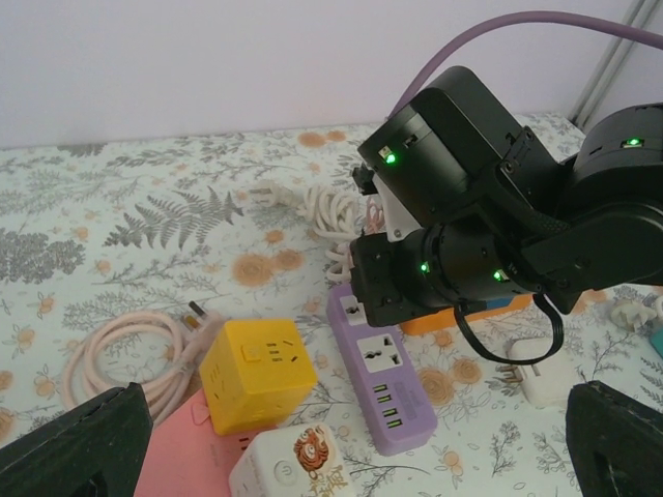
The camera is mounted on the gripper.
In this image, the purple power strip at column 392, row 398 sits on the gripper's right.
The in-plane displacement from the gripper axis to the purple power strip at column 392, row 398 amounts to 3 centimeters to the right and 20 centimeters down.
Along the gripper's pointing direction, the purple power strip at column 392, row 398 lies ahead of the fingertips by 21 centimeters.
